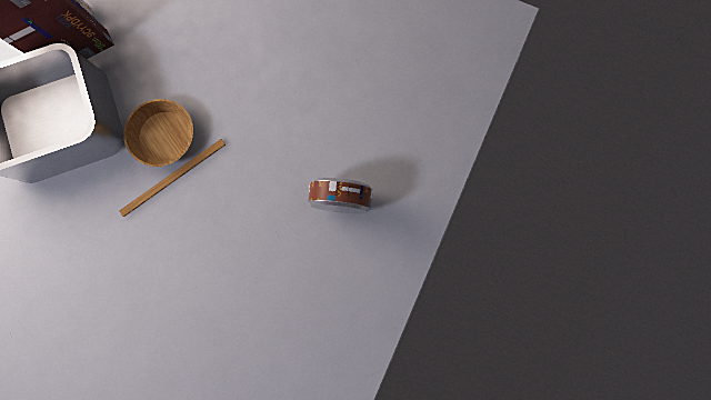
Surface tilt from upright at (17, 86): 0 degrees
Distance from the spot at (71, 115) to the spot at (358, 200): 44.7 cm
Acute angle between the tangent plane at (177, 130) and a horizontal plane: 0 degrees
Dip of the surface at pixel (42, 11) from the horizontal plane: 90 degrees
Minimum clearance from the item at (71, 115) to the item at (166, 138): 1.0 cm
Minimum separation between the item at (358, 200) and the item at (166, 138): 18.4 cm
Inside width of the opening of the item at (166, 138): 9.3 cm
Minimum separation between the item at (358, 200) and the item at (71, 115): 28.7 cm
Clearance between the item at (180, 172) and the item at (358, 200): 14.8 cm
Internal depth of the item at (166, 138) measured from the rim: 2.1 cm
